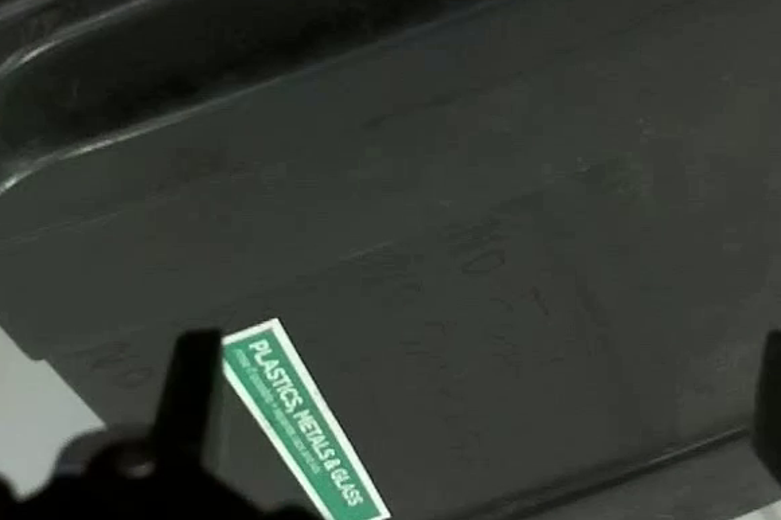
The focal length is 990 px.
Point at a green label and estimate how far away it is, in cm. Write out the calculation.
Pixel: (303, 423)
Edge pixels: (273, 446), (332, 412)
Size in the image = √((332 − 273)² + (446 − 412)²) = 68 px
Real size ≈ 3.3 cm
Distance = focal length × real size ÷ size in the image = 990 × 3.3 ÷ 68 = 48.0 cm
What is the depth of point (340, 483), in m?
0.494
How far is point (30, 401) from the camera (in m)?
0.903
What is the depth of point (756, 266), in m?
0.444
